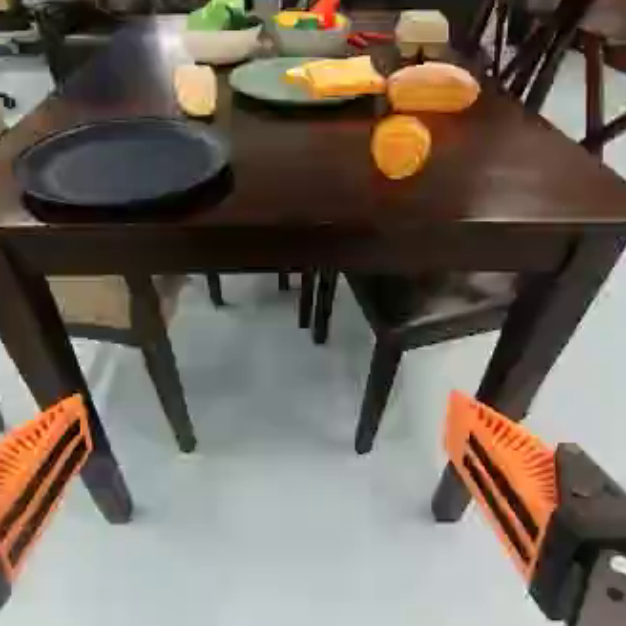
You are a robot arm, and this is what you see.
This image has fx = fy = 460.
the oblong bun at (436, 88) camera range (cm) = 67
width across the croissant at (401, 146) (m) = 0.07
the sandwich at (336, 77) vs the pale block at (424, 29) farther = pale block
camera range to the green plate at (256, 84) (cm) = 77
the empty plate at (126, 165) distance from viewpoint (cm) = 54
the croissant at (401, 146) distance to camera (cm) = 51
